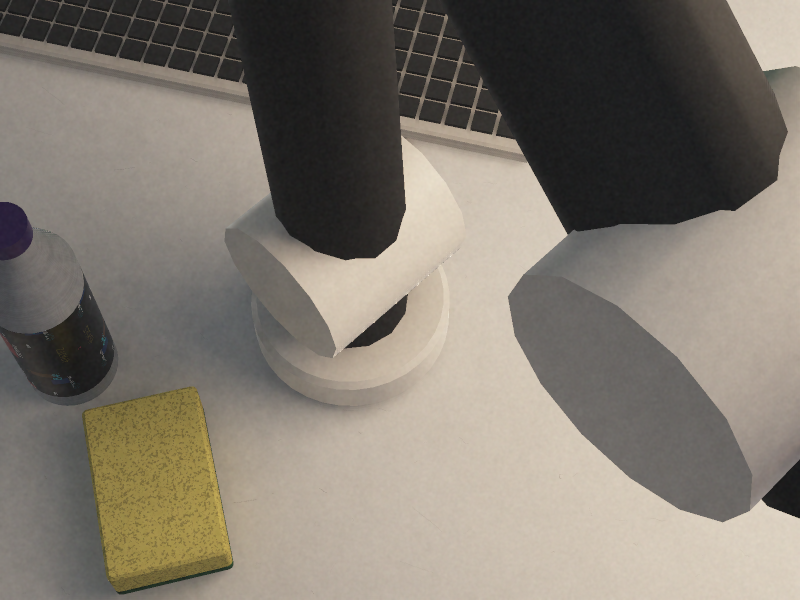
(1) Judging from the image, how far is the spot at pixel (366, 186) from the sponge at (156, 491)?
Options: 4.3 inches | 15.1 inches | 6.6 inches | 9.9 inches
Solution: 9.9 inches
(2) How distant is the bottle at (51, 314) from the spot at pixel (443, 292)?
Options: 17.0 inches | 10.1 inches | 6.0 inches
Solution: 10.1 inches
(3) What's the range from the camera to the bottle at (51, 314)?
Options: 8.1 inches | 32.1 inches | 16.1 inches
Solution: 32.1 inches
(4) Out of the sponge at (156, 491) and the spot at pixel (208, 85), which one is the farther away?
Options: the spot at pixel (208, 85) | the sponge at (156, 491)
Solution: the spot at pixel (208, 85)
(5) Quick one: depth of the spot at pixel (68, 379)?
Options: 17.5 inches | 70.2 inches | 35.1 inches
Solution: 35.1 inches
(6) Is the spot at pixel (707, 456) farther from the camera than the spot at pixel (366, 186)?
Options: Yes | No
Solution: No
